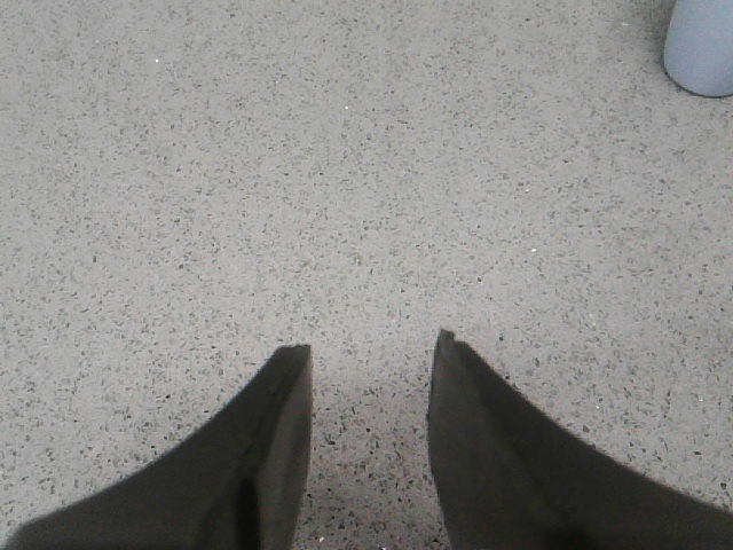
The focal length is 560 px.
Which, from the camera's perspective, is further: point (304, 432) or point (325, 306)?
point (325, 306)

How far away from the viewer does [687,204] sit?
12.30 inches

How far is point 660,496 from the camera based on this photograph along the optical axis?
66 mm

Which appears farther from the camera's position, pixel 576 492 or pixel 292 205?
pixel 292 205

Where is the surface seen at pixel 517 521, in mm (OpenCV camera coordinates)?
(19, 34, 71)

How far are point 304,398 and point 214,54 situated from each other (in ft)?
1.072

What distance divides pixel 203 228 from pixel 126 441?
11.6 centimetres

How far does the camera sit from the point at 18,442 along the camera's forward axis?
26.6cm

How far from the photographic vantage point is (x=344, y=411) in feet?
0.878

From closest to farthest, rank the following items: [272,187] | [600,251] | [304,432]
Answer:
[304,432], [600,251], [272,187]

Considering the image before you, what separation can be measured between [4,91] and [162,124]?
0.376ft

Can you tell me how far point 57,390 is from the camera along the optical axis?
27.7cm

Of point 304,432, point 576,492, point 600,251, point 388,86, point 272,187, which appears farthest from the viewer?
point 388,86

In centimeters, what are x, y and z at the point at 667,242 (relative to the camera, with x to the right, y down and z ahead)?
(16.0, -0.4, 30.2)

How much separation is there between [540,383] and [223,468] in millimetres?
225

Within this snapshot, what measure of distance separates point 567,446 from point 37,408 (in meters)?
0.275

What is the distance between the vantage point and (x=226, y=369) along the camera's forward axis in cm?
27.9

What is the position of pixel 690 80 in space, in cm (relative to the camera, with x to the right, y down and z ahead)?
(19.4, -10.2, 34.1)

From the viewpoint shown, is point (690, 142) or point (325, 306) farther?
point (690, 142)

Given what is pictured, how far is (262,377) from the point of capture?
101 millimetres

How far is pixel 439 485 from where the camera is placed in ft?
0.359

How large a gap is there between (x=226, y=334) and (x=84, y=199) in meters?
0.124

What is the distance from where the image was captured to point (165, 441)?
264 millimetres
